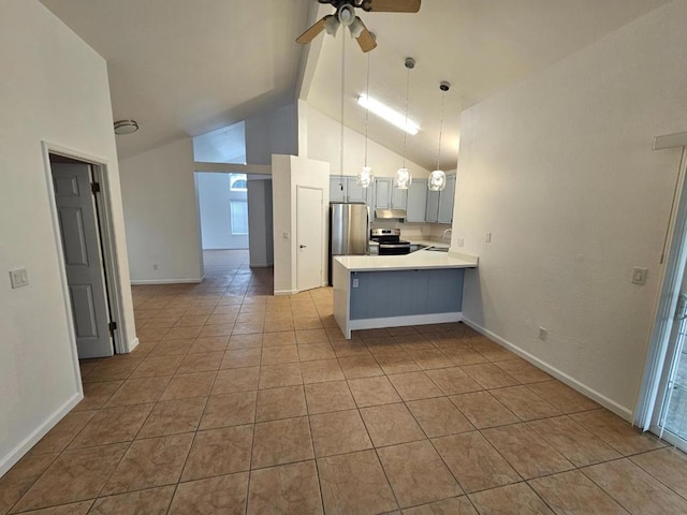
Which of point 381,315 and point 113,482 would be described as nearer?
point 113,482

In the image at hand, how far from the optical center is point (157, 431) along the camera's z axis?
194 centimetres

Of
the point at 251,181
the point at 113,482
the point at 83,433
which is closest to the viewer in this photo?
the point at 113,482

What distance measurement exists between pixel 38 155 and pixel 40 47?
0.71 m

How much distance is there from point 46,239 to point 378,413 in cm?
264

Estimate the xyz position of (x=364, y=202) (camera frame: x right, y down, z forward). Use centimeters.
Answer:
(46, -122, 625)

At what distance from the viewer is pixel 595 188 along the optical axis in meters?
2.25

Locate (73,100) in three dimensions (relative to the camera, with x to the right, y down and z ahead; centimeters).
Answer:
(-208, -121, 219)

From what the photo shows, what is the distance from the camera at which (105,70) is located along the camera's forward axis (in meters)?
2.59

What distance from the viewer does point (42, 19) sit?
188cm

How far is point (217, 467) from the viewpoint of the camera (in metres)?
1.68

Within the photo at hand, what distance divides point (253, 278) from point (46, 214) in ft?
14.5

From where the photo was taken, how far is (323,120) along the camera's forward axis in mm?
6156

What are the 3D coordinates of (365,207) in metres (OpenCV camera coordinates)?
(0.43, -0.97, 5.52)

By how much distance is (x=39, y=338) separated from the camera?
6.16 ft

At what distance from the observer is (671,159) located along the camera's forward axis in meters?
1.83

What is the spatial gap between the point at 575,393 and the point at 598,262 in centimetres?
113

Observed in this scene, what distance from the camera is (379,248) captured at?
19.1 feet

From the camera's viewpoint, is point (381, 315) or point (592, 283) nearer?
point (592, 283)

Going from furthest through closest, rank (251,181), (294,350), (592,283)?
(251,181), (294,350), (592,283)

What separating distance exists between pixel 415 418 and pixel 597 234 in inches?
79.7

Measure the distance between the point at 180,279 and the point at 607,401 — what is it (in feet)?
21.0

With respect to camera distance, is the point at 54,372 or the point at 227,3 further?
the point at 227,3
